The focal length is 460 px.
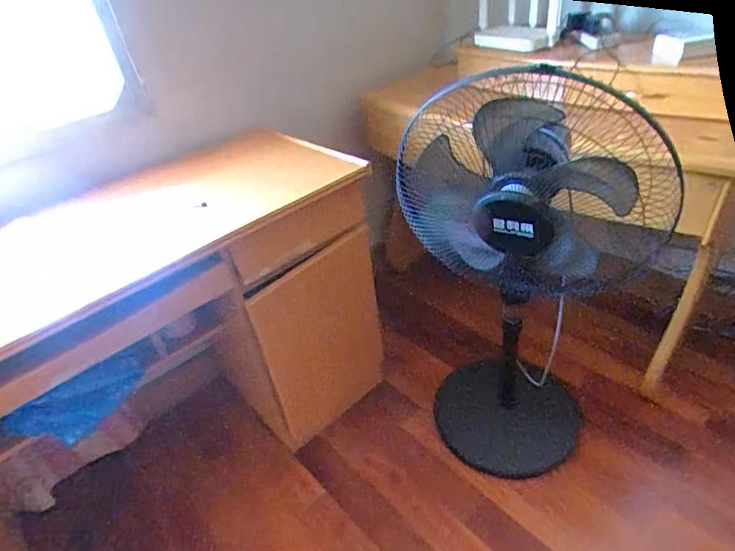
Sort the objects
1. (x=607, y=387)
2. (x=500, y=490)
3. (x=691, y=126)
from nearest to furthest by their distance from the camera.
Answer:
(x=691, y=126) < (x=500, y=490) < (x=607, y=387)

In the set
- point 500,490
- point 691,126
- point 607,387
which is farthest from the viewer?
point 607,387

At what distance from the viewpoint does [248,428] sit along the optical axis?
131.1 centimetres

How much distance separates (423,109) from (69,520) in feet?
4.42

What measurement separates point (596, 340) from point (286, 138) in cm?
101.5

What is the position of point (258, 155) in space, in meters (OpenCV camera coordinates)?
(-0.252, -0.276, 1.065)

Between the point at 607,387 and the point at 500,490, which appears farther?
the point at 607,387

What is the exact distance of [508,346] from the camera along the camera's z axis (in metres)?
1.22

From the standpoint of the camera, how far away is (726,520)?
1069 mm

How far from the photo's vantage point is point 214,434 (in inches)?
51.84

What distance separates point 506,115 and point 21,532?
1.49 m

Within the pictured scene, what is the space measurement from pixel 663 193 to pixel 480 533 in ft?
2.82

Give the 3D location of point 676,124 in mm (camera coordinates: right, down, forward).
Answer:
(648, -318, 968)

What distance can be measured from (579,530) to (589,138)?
0.89 metres

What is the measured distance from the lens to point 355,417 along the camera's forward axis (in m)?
1.35

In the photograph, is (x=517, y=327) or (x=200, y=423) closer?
(x=517, y=327)

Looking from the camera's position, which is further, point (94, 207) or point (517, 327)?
point (517, 327)

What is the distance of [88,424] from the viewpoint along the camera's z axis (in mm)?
939

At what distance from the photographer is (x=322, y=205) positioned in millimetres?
1011

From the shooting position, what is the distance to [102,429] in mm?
1278

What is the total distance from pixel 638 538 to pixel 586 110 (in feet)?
3.15

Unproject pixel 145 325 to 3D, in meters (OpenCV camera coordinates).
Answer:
(-0.400, 0.091, 0.832)

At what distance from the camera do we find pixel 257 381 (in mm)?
1284
